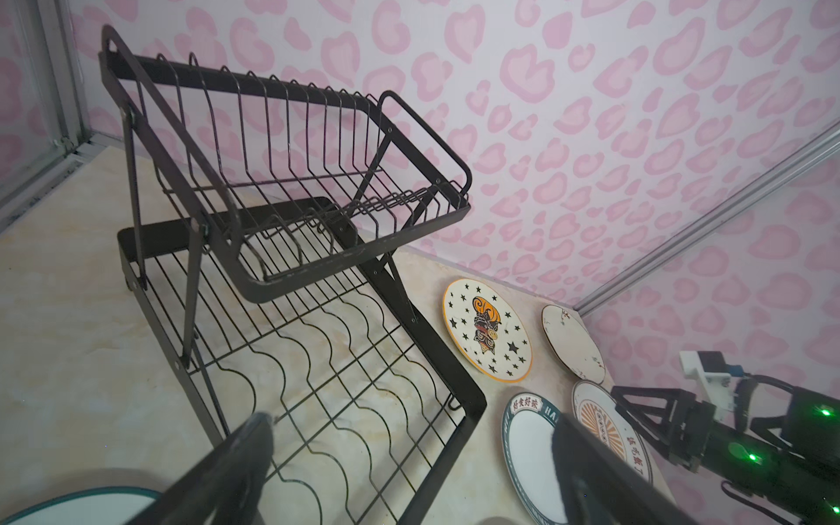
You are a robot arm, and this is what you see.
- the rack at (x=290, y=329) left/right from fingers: 0.151 m to the left
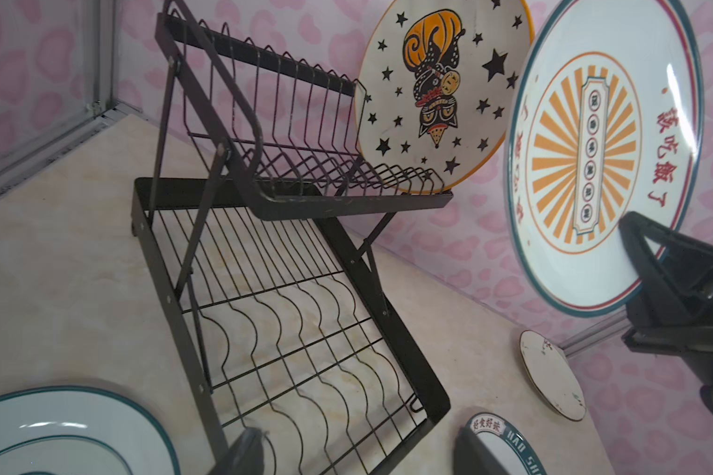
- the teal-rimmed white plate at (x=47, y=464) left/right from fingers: 0.244 m to the left
